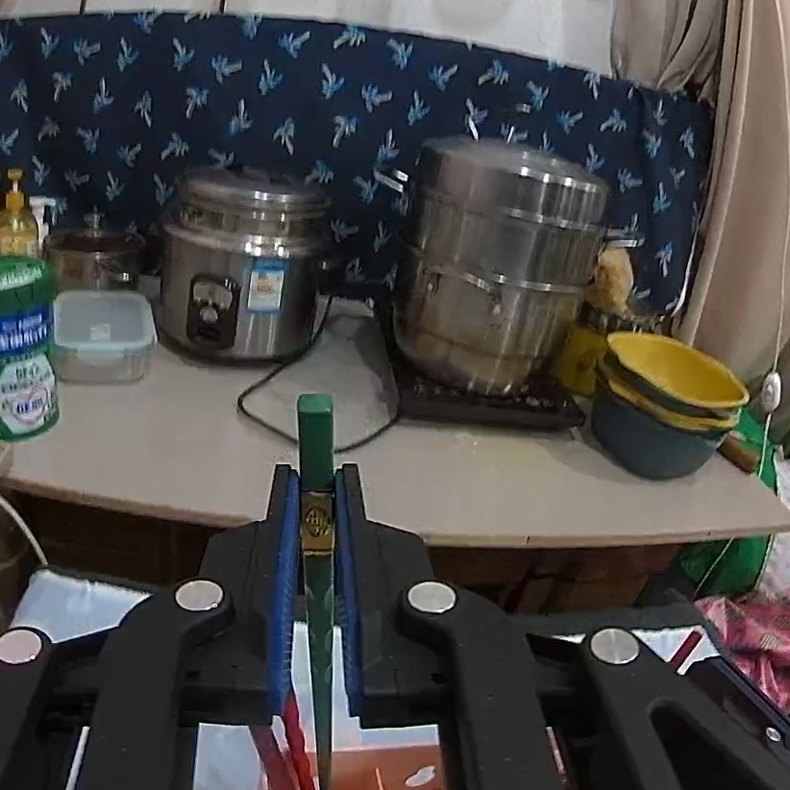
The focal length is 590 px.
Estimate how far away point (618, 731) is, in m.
0.05
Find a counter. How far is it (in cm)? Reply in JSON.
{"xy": [507, 482], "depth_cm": 67.9}
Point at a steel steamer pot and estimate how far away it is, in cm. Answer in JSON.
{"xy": [503, 261], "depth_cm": 71.1}
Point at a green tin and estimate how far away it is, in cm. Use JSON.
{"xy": [3, 343], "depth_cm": 55.2}
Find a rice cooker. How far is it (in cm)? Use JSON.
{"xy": [243, 300], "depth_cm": 80.1}
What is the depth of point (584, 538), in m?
0.60
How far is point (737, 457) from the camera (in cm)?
77.2
